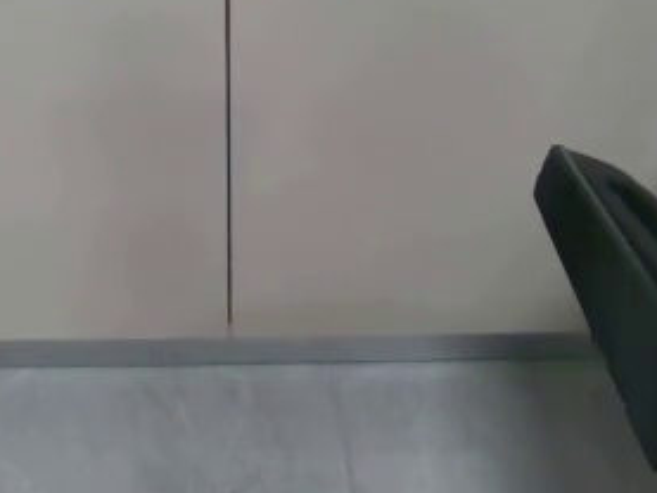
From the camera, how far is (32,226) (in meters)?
0.66

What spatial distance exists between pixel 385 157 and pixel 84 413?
452 mm

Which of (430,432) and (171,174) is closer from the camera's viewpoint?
(171,174)

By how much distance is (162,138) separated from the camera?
2.027 feet

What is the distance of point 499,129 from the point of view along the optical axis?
2.181 ft

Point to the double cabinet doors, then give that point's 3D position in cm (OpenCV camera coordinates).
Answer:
(228, 15), at (-7.4, -17.0, 55.2)

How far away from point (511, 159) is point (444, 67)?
4.72 inches

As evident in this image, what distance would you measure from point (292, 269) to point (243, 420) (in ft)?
0.71

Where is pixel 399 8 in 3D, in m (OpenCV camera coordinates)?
(0.050, -0.176, 0.571)

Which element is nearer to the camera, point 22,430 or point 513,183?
point 513,183

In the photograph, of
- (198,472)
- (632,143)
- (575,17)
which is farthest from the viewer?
(198,472)

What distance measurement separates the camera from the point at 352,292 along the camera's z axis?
0.78 meters

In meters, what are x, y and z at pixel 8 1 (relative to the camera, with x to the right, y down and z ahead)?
(-0.229, -0.177, 0.512)

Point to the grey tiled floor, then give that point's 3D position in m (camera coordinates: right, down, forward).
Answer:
[228,465], at (-0.109, 0.234, 0.819)

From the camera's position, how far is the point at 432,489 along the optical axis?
2.714ft

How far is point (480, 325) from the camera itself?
84.6cm

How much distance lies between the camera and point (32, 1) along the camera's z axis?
0.52 m

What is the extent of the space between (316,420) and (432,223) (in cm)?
28.1

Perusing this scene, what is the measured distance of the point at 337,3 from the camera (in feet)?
1.83
